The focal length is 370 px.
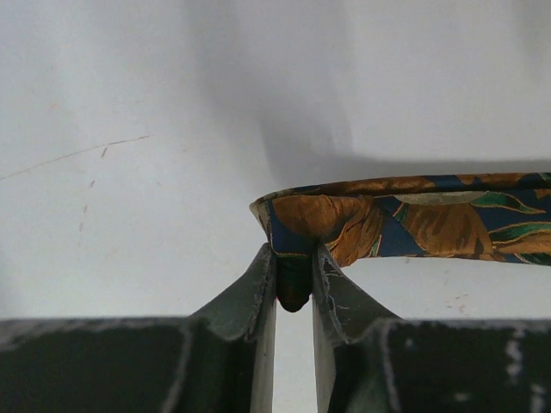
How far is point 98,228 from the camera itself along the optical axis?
218mm

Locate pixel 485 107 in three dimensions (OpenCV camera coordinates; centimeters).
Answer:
(10.5, -5.0, 17.6)

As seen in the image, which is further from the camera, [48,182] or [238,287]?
[48,182]

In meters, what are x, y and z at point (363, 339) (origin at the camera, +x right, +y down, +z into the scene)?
(0.010, 0.015, 0.041)

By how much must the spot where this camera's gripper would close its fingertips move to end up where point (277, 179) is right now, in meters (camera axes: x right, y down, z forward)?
(-0.007, -0.032, 0.049)

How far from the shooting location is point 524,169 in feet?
0.582

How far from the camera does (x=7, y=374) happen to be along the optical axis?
0.106 ft

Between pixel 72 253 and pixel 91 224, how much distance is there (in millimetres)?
22

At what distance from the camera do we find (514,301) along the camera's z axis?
188 mm

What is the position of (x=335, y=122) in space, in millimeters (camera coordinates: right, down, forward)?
(31, -43, 189)

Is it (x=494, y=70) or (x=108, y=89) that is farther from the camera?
(x=108, y=89)

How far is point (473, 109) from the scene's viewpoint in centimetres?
17.8

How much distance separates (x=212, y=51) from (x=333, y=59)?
0.206 ft

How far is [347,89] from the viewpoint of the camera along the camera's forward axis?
18.6 centimetres

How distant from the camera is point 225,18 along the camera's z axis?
190 mm

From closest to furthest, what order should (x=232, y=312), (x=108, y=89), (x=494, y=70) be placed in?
(x=232, y=312) → (x=494, y=70) → (x=108, y=89)

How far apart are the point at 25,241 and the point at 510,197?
267 millimetres

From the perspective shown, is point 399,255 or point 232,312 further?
point 399,255

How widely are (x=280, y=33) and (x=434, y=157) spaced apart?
0.329 feet

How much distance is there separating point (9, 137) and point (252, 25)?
15.1cm

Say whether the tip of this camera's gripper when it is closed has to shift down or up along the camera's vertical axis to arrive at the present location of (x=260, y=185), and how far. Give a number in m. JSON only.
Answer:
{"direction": "up", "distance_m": 0.029}

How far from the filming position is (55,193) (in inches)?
8.62

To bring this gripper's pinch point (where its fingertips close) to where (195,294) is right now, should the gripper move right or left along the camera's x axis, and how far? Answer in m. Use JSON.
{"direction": "left", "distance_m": 0.054}

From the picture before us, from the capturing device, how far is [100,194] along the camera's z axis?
21.5 cm

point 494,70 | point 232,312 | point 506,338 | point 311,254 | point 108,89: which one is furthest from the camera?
point 108,89

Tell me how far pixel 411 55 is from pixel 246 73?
0.274ft

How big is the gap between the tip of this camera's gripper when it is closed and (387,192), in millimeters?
62
